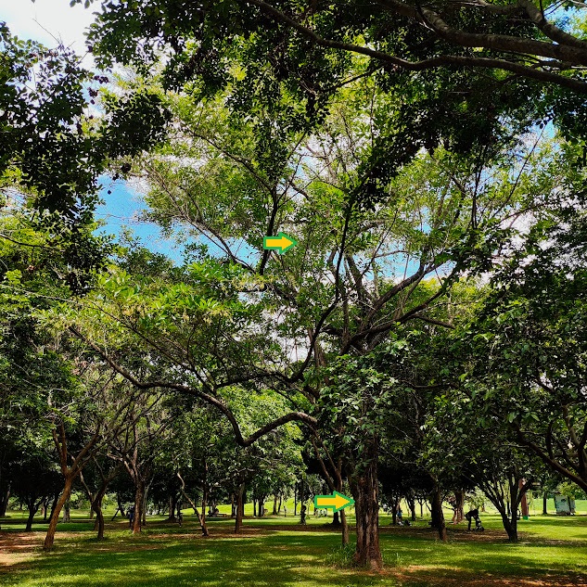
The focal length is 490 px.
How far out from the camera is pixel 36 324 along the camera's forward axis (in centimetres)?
1264

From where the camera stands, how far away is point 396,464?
22.7m

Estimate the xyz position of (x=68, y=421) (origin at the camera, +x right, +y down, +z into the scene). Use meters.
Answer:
(-7.14, 4.05, 15.59)

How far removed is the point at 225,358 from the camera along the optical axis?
11000mm

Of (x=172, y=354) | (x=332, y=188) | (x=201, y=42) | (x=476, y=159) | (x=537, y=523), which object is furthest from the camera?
(x=537, y=523)

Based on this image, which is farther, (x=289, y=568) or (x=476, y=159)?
(x=289, y=568)

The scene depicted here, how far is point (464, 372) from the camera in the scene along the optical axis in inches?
302

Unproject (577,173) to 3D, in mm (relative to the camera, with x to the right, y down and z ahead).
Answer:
(5230, -2205, 9070)

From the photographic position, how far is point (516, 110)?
7523mm

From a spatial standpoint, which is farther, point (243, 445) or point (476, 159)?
point (243, 445)

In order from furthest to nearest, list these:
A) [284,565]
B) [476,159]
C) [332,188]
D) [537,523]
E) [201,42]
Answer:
[537,523] > [284,565] > [332,188] > [476,159] > [201,42]

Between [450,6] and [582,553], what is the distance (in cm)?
1912

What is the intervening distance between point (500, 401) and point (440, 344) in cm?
157

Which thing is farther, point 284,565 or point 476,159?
point 284,565

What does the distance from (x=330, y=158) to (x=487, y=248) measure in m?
5.94

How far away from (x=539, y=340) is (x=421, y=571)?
958cm

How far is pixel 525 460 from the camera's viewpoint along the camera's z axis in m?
14.0

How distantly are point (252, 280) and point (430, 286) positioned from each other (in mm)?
8127

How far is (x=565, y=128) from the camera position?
6.71m

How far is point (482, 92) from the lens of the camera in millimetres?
6453

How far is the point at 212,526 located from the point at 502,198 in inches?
1301

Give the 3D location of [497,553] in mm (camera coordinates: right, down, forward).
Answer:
(7390, 9406, 17828)

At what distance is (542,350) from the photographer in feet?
20.7
